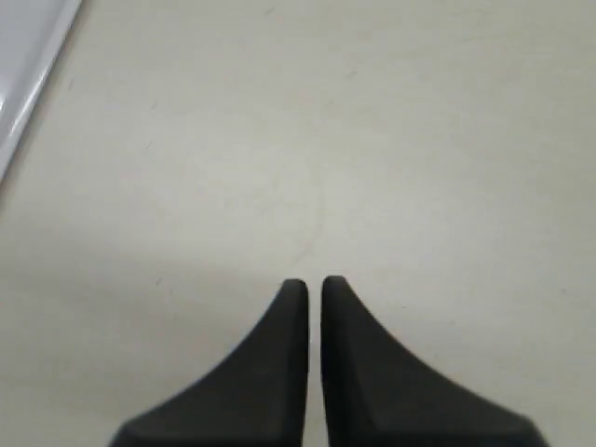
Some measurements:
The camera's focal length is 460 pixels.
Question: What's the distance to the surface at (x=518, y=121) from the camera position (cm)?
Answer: 31.9 centimetres or so.

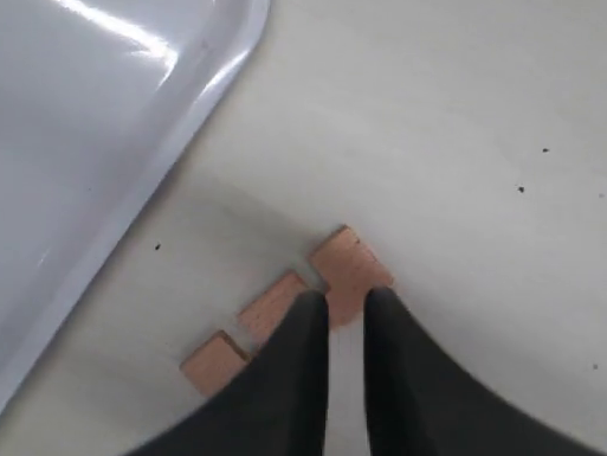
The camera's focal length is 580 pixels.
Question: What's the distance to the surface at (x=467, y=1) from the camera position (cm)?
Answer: 19.7 centimetres or so.

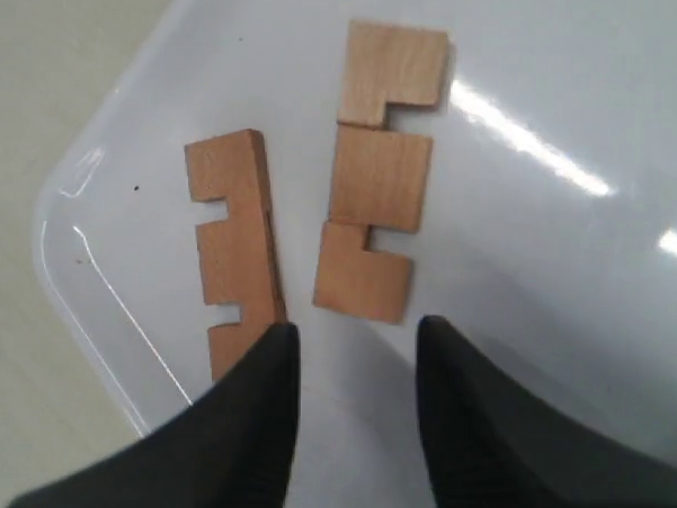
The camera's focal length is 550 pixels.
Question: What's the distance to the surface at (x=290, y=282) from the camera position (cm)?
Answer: 16.9 centimetres or so.

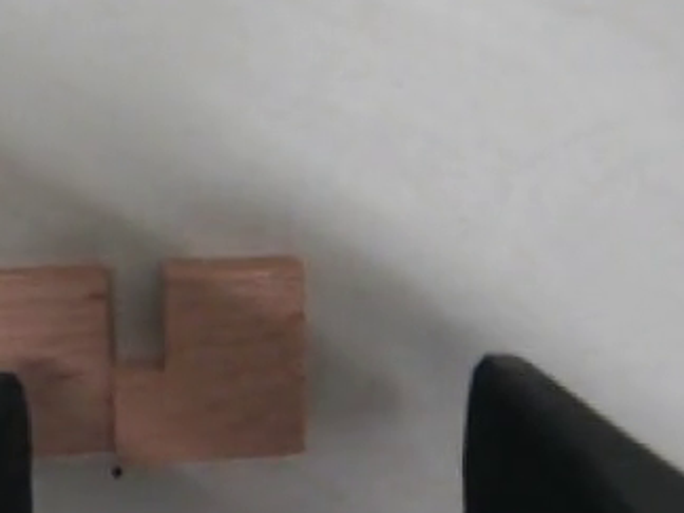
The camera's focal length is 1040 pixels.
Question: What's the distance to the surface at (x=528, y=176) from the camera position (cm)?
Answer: 14.1 centimetres or so.

